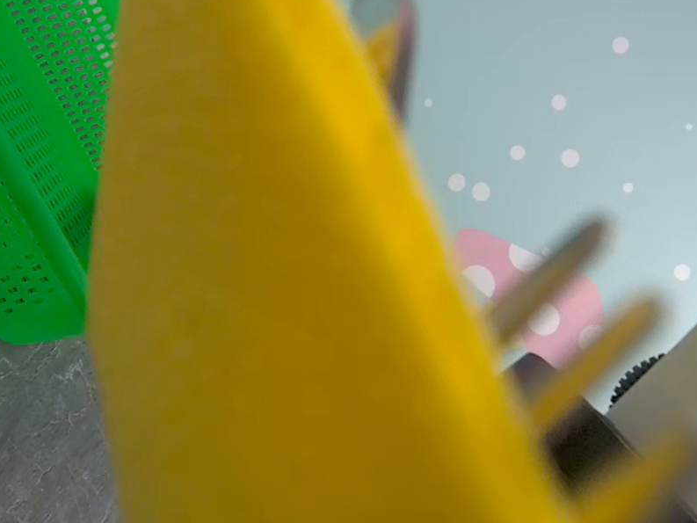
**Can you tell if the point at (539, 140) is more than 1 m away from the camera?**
No

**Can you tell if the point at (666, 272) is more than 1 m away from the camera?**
No

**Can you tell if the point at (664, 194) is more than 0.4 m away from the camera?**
Yes

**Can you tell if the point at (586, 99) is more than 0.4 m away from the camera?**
Yes

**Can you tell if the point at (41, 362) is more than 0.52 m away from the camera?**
No

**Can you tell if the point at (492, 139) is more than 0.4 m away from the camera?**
Yes

